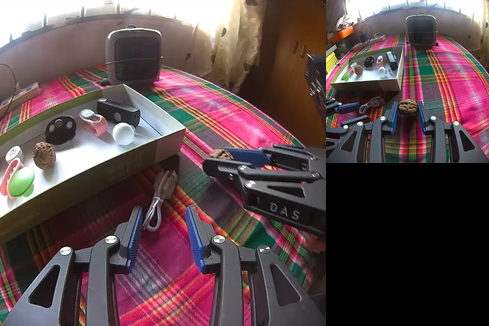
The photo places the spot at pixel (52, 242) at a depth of 3.8 inches.
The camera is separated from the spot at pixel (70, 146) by 6.6 inches.
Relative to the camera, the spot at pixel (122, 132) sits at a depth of 6.5 inches.
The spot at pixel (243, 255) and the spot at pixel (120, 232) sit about 2.8 inches from each other.
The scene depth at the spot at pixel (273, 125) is 11.3 inches.
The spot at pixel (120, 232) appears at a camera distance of 3.4 inches.
